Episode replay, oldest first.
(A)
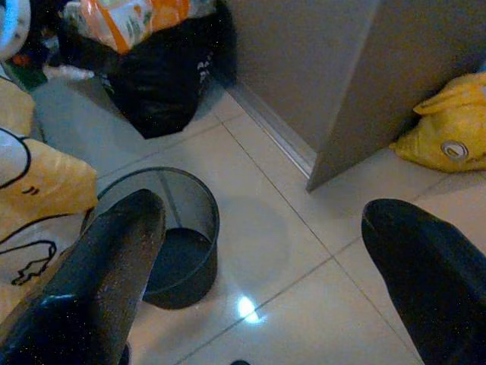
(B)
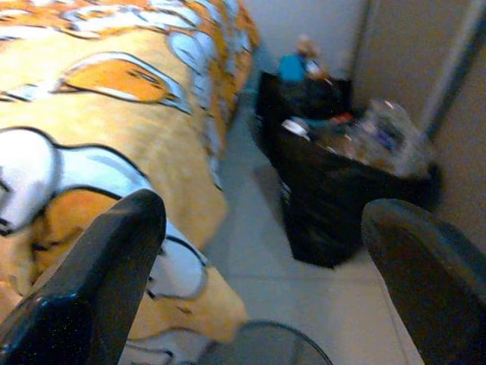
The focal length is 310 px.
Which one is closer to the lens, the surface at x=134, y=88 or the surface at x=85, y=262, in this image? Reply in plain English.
Of the surface at x=134, y=88 and the surface at x=85, y=262, nearest the camera position is the surface at x=85, y=262.
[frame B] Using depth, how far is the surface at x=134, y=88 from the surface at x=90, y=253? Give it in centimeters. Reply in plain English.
A string stretched from the surface at x=134, y=88 to the surface at x=90, y=253 would measure 45.7 cm.
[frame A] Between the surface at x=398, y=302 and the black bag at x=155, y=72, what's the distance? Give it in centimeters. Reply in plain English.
Straight-line distance, the surface at x=398, y=302 to the black bag at x=155, y=72: 92.0 cm.
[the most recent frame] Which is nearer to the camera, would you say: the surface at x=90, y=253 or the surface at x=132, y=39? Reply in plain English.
Between the surface at x=132, y=39 and the surface at x=90, y=253, the nearer to the camera turns out to be the surface at x=90, y=253.
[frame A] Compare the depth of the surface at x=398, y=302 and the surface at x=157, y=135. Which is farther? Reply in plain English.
As for the surface at x=398, y=302 and the surface at x=157, y=135, the farther away is the surface at x=157, y=135.
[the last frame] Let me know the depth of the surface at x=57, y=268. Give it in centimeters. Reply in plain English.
Measured from the camera, the surface at x=57, y=268 is 6.3 cm away.
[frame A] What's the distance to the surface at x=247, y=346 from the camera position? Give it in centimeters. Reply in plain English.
The surface at x=247, y=346 sits 70.1 cm from the camera.
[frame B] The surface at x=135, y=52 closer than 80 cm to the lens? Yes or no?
Yes.
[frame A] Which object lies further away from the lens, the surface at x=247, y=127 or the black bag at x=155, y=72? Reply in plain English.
Of the surface at x=247, y=127 and the black bag at x=155, y=72, the more remote from the camera is the surface at x=247, y=127.
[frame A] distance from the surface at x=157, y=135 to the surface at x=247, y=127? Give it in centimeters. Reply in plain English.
The Euclidean distance from the surface at x=157, y=135 to the surface at x=247, y=127 measures 29.8 cm.
